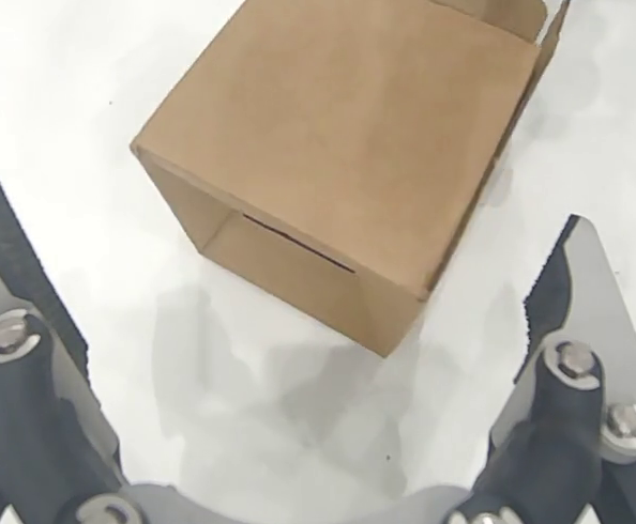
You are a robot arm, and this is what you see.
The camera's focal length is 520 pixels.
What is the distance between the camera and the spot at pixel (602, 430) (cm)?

about 7.9 centimeters

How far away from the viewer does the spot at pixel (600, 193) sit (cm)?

about 20.1 centimeters

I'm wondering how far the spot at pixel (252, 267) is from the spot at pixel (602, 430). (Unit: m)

about 0.127 meters

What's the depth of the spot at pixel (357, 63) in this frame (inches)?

about 5.0 inches

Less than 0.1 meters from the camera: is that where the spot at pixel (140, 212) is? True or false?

false

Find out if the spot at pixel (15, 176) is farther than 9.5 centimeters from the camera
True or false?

true

